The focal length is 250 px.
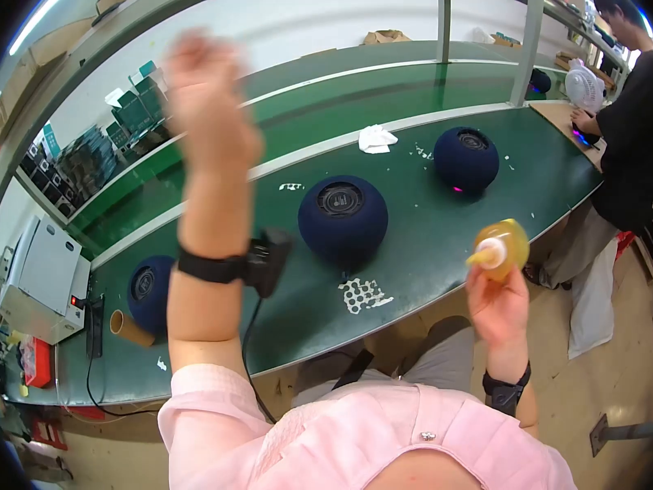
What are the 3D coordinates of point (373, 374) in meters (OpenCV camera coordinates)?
(0.095, 0.269, 0.466)

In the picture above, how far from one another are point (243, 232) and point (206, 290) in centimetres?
6.4

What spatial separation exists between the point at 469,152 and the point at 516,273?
0.258 meters

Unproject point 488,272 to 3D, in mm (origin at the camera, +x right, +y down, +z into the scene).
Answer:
(176, 30, 232)

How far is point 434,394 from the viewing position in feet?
0.750

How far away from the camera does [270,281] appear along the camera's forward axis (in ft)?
0.800

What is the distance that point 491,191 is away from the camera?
1.433 feet

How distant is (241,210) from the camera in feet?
0.635

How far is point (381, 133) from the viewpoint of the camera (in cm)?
54.7

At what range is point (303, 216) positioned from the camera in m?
0.365

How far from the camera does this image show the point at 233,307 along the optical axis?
0.782 ft

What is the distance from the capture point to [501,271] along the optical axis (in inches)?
9.01

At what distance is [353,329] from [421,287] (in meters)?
0.123

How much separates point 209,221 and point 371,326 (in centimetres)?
26.3

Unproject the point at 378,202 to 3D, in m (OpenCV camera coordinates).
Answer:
(0.075, -0.063, 0.358)

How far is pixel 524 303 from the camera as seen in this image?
0.222 metres
